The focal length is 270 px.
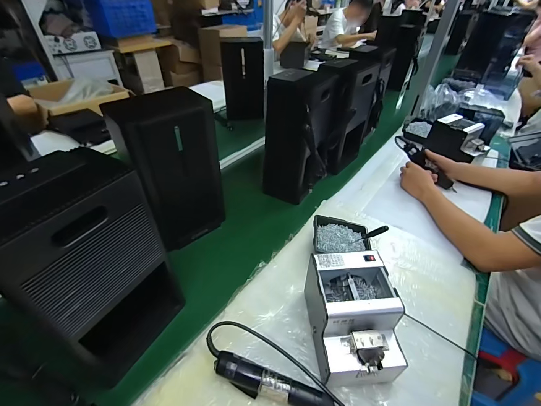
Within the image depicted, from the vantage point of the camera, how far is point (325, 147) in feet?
2.836

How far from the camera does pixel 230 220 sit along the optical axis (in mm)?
820

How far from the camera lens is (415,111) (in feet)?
4.335

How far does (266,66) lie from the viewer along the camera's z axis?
1.614 metres

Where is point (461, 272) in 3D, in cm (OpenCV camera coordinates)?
(45.7, 16.5, 63.7)

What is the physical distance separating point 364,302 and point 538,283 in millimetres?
586

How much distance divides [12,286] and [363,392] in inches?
20.56

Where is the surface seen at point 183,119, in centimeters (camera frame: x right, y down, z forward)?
(-17.4, -16.6, 53.3)

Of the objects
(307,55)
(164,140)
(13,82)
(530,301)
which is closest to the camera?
(164,140)

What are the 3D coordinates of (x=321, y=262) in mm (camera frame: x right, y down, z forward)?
(91, 106, 477)

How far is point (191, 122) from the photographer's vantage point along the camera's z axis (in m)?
0.549

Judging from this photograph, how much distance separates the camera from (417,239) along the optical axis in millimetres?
724

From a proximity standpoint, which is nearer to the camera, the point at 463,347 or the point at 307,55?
the point at 463,347

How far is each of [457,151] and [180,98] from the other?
3.227 ft

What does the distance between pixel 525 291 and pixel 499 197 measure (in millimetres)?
321

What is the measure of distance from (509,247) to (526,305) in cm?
25.7

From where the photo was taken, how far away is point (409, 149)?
0.921 m

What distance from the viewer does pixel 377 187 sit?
0.907 m

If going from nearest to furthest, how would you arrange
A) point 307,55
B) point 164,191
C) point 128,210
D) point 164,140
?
point 128,210 < point 164,140 < point 164,191 < point 307,55

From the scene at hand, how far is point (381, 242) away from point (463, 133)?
1.917 ft

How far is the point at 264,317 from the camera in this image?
0.552 meters

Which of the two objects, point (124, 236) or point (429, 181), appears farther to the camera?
point (429, 181)

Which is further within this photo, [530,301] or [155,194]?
[530,301]
